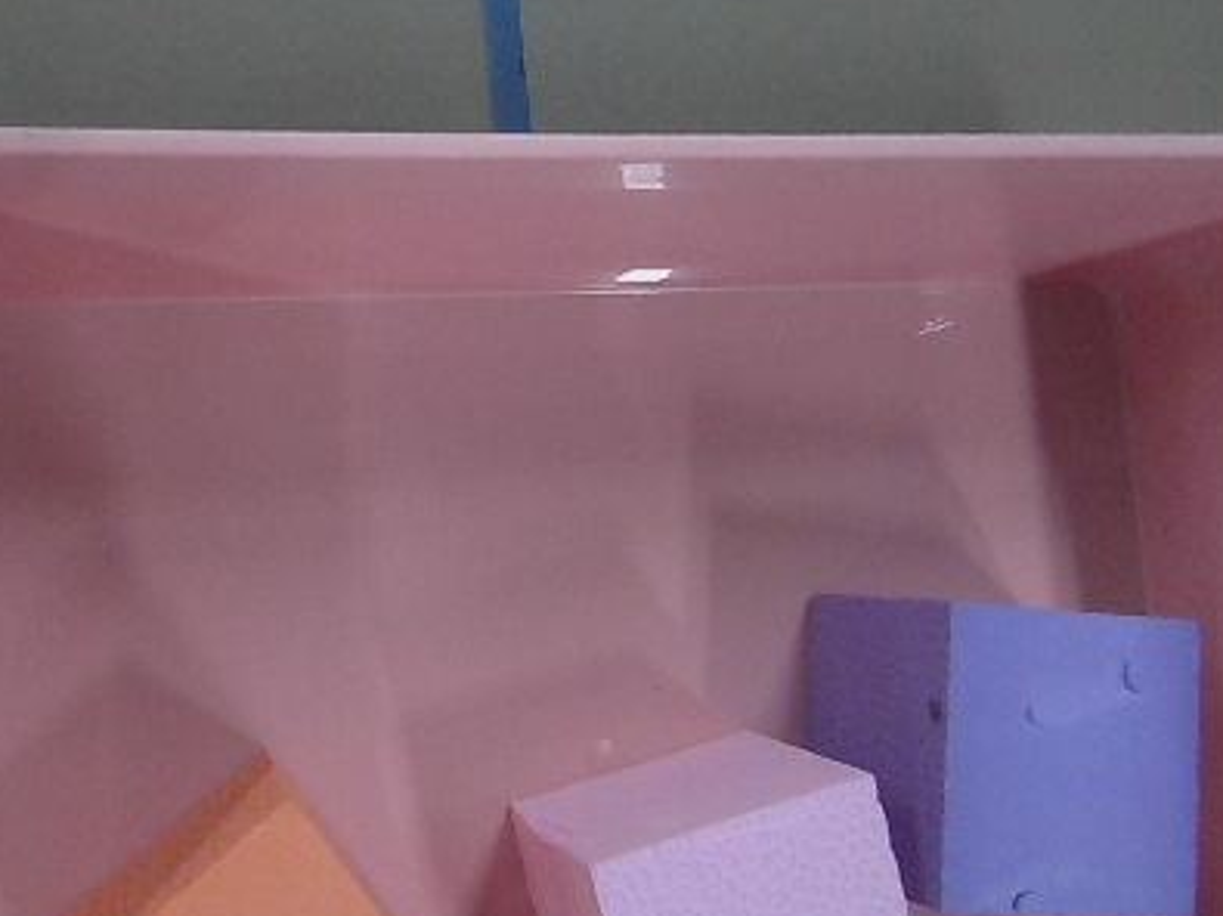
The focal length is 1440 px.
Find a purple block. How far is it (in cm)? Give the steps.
Position in the image: (1026, 734)
Endpoints: (995, 910), (1006, 606)
Apparent size = √((1006 − 995)² + (910 − 606)²) = 304 px
Physical size ≈ 6.0 cm
Depth = focal length × physical size / apparent size = 1440 × 6.0 / 304 = 28.4 cm
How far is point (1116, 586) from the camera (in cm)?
37.2
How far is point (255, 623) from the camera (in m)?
0.32
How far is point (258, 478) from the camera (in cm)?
32.8
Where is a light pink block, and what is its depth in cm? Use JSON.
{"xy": [710, 883], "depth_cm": 27.1}
